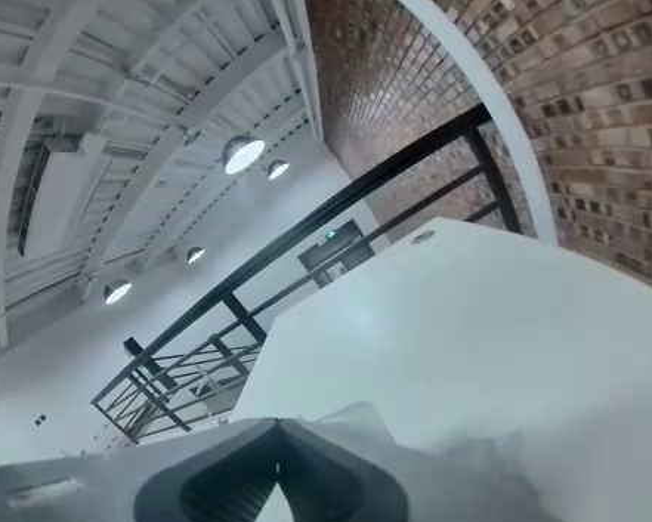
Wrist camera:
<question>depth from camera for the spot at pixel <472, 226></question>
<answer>19.1 in</answer>
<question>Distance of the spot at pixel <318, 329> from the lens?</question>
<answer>19.7 in</answer>
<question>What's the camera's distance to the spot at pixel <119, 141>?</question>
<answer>69.4 in</answer>
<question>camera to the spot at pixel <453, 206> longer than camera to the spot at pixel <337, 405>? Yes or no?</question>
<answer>Yes</answer>
